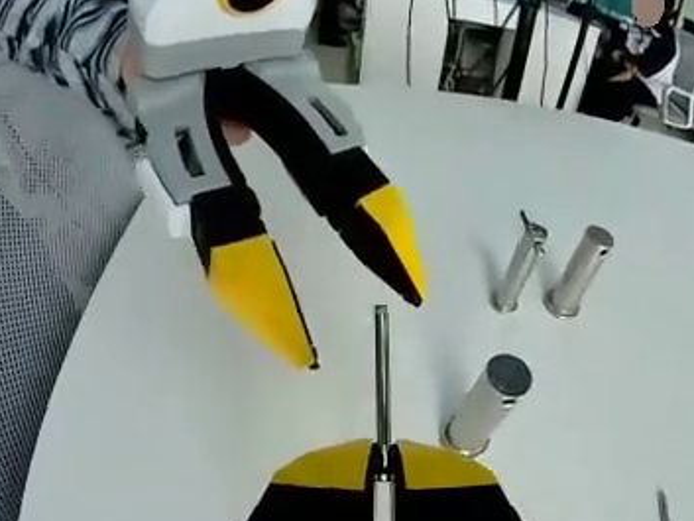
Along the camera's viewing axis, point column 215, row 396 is 20.0 centimeters out.
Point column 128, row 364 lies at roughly 20.7 centimeters from the camera.
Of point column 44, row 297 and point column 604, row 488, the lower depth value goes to point column 604, row 488.
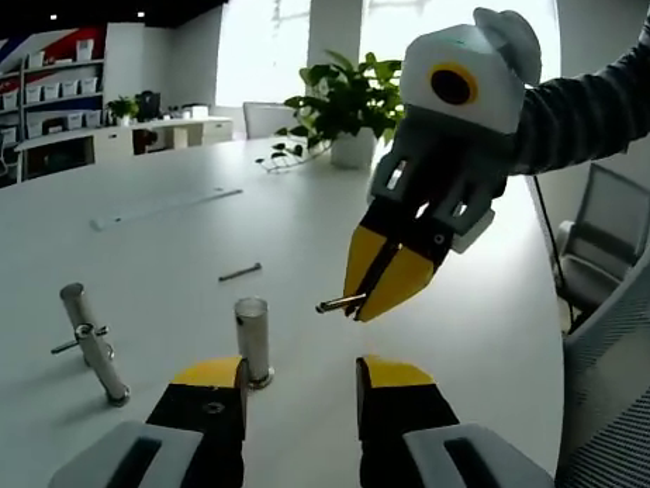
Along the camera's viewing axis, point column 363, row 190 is 65.5 centimeters out.
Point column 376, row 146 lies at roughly 88.5 centimeters from the camera.
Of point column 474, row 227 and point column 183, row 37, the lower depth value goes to point column 474, row 227.
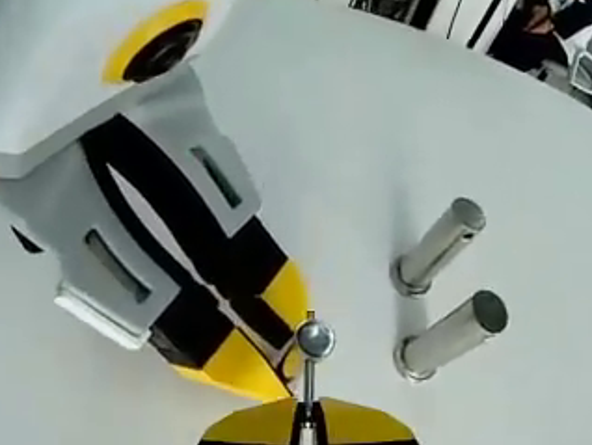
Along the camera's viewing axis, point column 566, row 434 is 17.9 centimeters out.
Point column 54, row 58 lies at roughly 5.9 centimeters from the camera.
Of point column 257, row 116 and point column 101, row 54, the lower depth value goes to point column 101, row 54.
